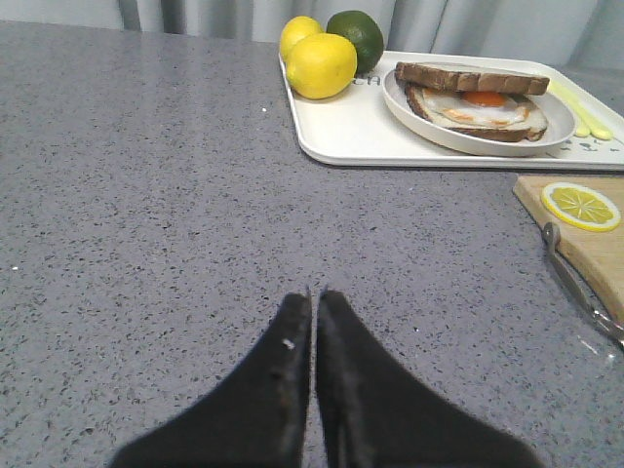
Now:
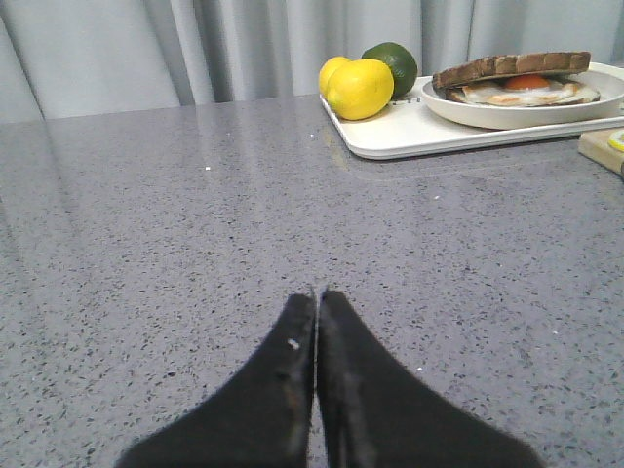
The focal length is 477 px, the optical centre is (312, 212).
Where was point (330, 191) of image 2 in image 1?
[273, 201]
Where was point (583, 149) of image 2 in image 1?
[517, 191]
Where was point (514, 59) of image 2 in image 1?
[477, 77]
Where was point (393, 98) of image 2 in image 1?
[354, 76]
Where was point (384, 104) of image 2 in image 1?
[344, 87]
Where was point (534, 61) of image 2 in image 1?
[496, 82]
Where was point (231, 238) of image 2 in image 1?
[164, 250]
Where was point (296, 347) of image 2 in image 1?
on the gripper
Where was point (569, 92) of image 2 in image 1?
[521, 117]
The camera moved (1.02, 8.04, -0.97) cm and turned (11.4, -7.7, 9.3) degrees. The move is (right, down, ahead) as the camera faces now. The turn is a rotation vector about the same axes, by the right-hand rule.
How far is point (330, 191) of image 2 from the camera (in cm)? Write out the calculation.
In image 1: (273, 201)
Lens distortion: small
Without the rotation = (273, 201) rotated by (-11.4, 7.7, -9.3) degrees = (344, 298)
Disparity in y = 298 - 191 = 107 px
Pixels from centre = 298 - 212 = 86 px
Depth = (focal length × move down - pixels from centre × move ahead) / disparity = (477 × 8.04 - 86 × (-0.97)) / 107 = (3835.08 - (-83.42)) / 107 = 3918.5 / 107 = 36.6 cm
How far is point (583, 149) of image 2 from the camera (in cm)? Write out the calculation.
In image 1: (517, 191)
Lens distortion: small
Without the rotation = (517, 191) rotated by (-11.4, 7.7, -9.3) degrees = (600, 247)
Disparity in y = 247 - 149 = 98 px
Pixels from centre = 247 - 212 = 35 px
Depth = (focal length × move down - pixels from centre × move ahead) / disparity = (477 × 8.04 - 35 × (-0.97)) / 98 = (3835.08 - (-33.95)) / 98 = 3869.03 / 98 = 39.5 cm
